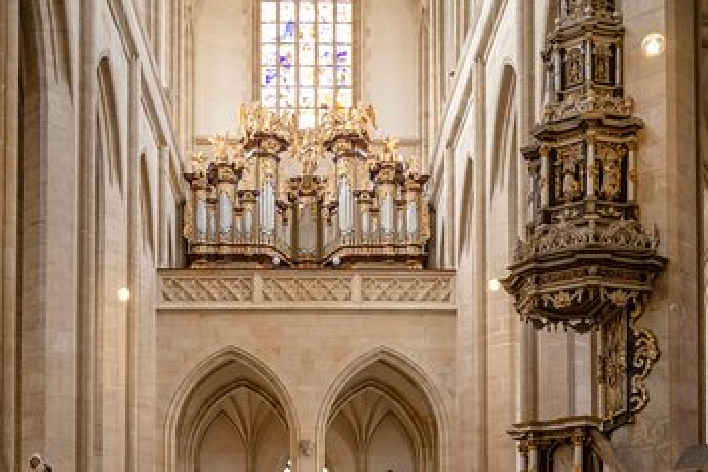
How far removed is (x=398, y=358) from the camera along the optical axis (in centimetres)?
3216

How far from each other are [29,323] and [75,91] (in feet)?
11.4

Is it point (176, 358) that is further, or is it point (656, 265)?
point (176, 358)

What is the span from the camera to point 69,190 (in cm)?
2130

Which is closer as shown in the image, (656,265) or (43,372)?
(656,265)

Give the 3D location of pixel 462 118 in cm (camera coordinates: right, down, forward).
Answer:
(223, -242, 3099)

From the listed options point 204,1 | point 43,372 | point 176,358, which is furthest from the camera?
point 204,1

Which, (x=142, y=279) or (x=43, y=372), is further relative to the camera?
(x=142, y=279)

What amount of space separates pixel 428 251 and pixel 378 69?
6.97 meters

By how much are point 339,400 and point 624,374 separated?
20532 mm

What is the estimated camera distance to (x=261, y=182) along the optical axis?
3688cm

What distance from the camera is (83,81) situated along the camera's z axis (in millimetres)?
21797

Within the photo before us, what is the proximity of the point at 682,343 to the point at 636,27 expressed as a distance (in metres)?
3.47

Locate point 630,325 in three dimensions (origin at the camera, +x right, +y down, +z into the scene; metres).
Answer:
(2.85, 0.93, 15.57)

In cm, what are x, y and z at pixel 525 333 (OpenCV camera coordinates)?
(253, 144, 2220)

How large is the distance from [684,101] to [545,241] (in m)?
2.18

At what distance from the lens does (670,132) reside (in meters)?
15.7

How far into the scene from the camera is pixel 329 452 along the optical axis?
41412mm

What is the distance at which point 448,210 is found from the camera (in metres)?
33.8

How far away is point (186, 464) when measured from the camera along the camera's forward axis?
128 feet

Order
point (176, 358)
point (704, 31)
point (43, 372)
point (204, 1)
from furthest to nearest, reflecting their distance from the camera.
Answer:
point (204, 1) > point (176, 358) > point (704, 31) > point (43, 372)

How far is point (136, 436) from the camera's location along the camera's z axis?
28.2 meters

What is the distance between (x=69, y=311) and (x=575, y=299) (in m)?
8.25
